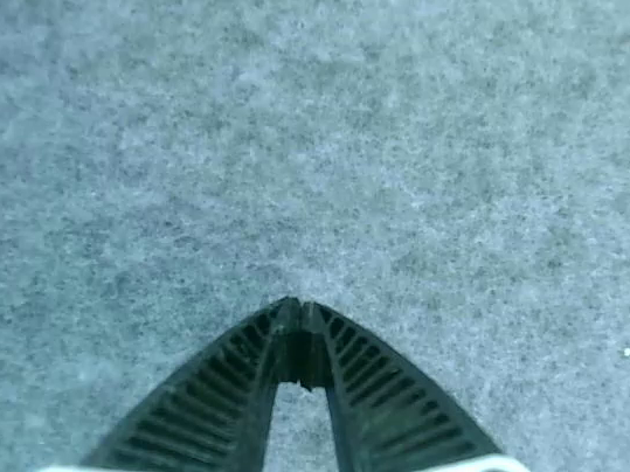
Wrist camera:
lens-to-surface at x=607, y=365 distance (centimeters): 14.5
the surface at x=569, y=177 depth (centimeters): 15.1
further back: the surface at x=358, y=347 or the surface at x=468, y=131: surface at x=468, y=131
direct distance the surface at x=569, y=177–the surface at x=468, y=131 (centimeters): 3.3
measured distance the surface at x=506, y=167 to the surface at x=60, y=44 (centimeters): 13.2
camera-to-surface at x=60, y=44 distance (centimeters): 15.2
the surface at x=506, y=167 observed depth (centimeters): 15.0
